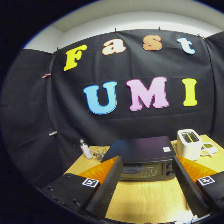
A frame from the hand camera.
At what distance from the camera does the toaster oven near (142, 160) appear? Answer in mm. 340 millimeters
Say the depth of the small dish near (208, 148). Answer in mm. 380 millimeters
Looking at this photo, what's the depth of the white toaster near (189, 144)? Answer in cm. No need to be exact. 38 centimeters
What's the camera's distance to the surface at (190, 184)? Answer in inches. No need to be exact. 2 inches
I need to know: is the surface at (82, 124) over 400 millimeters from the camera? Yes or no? Yes
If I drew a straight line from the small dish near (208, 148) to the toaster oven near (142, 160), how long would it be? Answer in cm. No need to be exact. 48 centimeters
